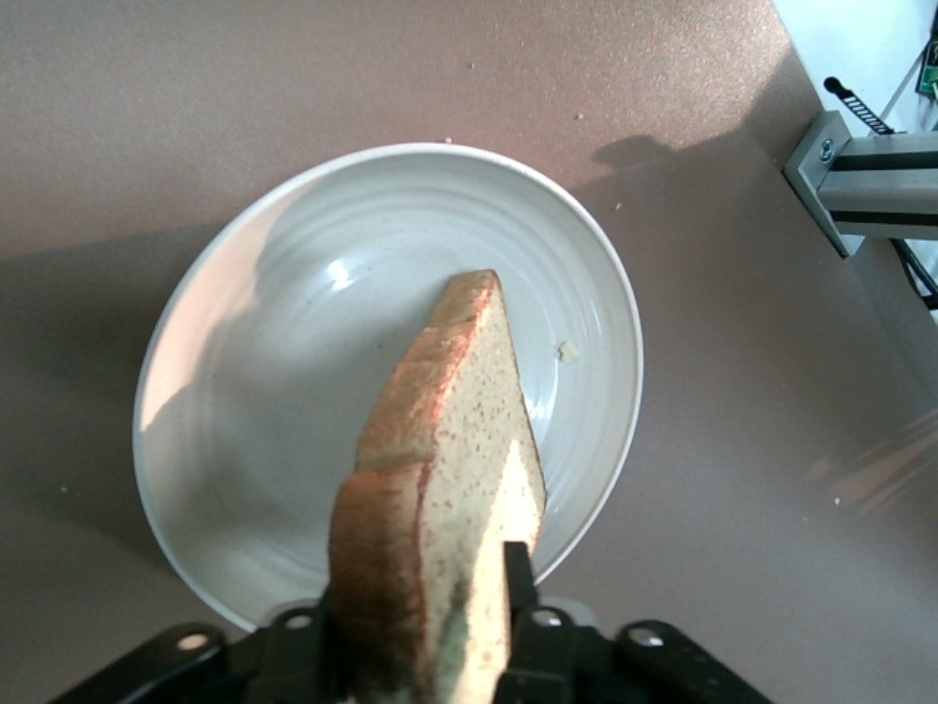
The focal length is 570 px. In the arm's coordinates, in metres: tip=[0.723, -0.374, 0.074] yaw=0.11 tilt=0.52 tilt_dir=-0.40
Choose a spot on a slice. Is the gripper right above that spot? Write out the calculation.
Slice: at (455, 483)
Going straight down, the gripper lands at: (438, 573)
Gap right in the picture: about -0.003 m
Gap up in the picture: about 0.043 m
Picture right, in the arm's axes = (cos(yaw), sin(yaw)) = (cos(0.11), sin(0.11)) = (0.994, 0.110)
Picture up, in the arm's axes = (-sin(yaw), cos(yaw)) = (-0.110, 0.994)
Move = gap right * picture right + gap up * picture up = -0.003 * (0.994, 0.110) + 0.043 * (-0.110, 0.994) = (-0.008, 0.042) m
Goal = tip + move = (0.723, -0.374) + (-0.008, 0.042) = (0.715, -0.332) m
Length of the move = sqrt((-0.008)^2 + 0.042^2) = 0.043 m
Lined up (within 0.02 m)? 0.043 >= 0.02, so no
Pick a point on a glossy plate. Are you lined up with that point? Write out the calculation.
Glossy plate: at (248, 365)
Going straight down, the gripper lands at: (438, 573)
Gap right in the picture: about -0.037 m
Gap up in the picture: about 0.047 m
Picture right, in the arm's axes = (cos(yaw), sin(yaw)) = (cos(0.11), sin(0.11)) = (0.994, 0.110)
Picture up, in the arm's axes = (-sin(yaw), cos(yaw)) = (-0.110, 0.994)
Move = gap right * picture right + gap up * picture up = -0.037 * (0.994, 0.110) + 0.047 * (-0.110, 0.994) = (-0.042, 0.043) m
Goal = tip + move = (0.723, -0.374) + (-0.042, 0.043) = (0.681, -0.331) m
Length of the move = sqrt((-0.042)^2 + 0.043^2) = 0.060 m
Lined up (within 0.02 m)? 0.060 >= 0.02, so no
